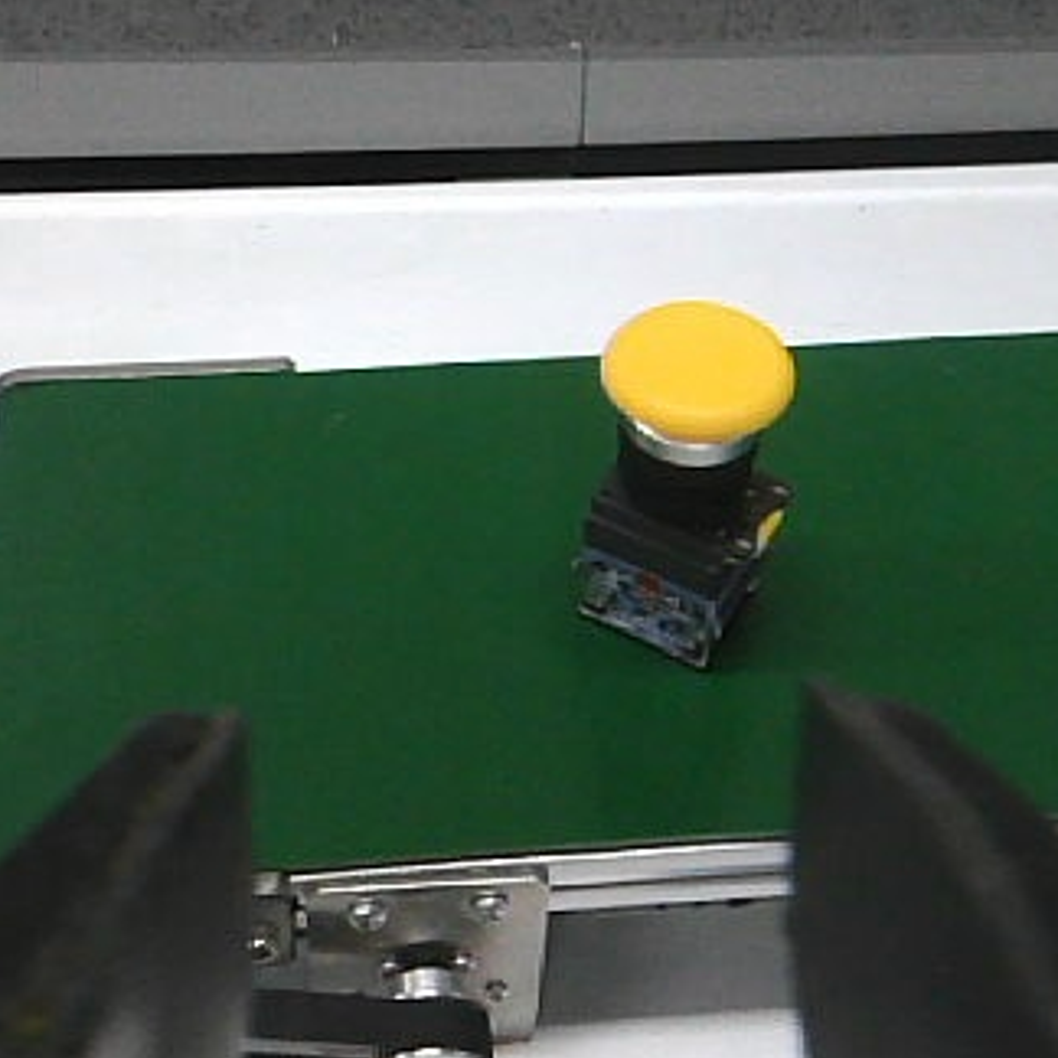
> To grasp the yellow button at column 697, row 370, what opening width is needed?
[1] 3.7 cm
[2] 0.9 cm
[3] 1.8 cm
1
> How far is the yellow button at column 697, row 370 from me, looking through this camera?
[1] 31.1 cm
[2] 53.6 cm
1
